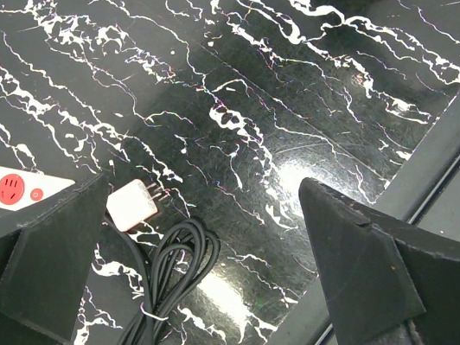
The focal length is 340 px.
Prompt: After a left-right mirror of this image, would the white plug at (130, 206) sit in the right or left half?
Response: right

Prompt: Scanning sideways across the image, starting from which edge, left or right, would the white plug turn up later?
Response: right

